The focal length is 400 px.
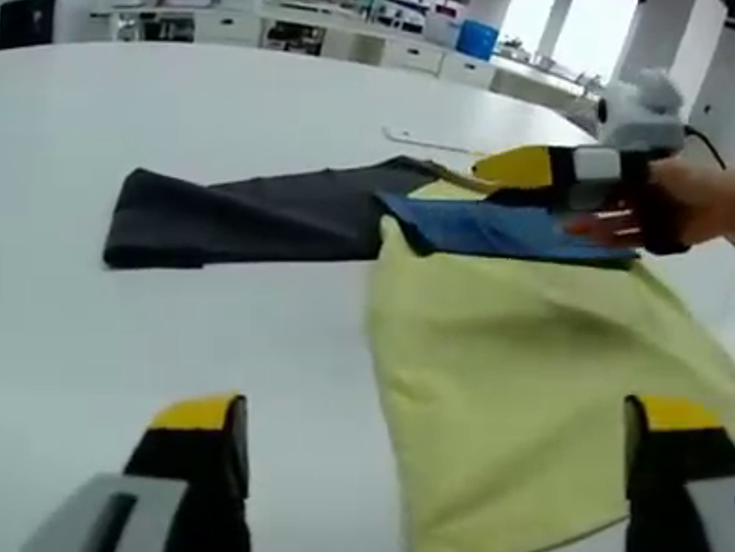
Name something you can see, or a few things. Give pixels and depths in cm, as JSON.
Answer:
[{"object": "garment", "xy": [550, 395], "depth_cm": 23.4}]

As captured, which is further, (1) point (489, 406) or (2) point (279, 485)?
(1) point (489, 406)

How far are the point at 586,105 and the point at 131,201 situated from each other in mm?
3090

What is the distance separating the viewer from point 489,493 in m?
0.177

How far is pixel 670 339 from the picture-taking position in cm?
29.6

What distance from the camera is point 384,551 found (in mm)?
149

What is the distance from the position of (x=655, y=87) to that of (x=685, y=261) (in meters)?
0.364

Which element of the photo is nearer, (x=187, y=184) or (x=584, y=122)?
(x=187, y=184)

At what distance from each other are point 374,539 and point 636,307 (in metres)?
0.331

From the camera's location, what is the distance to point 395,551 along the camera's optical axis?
0.491ft

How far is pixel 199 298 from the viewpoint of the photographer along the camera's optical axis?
251 mm

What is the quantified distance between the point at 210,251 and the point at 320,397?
13.9 cm

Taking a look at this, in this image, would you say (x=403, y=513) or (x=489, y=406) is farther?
(x=489, y=406)

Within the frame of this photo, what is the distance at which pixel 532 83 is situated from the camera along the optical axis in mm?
2568

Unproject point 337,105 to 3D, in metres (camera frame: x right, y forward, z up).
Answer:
(-0.058, 0.628, 0.286)

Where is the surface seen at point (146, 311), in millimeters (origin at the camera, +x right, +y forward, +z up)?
(-147, 231, -26)

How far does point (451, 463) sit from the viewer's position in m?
0.189

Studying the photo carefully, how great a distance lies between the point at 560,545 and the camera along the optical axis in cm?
15.2
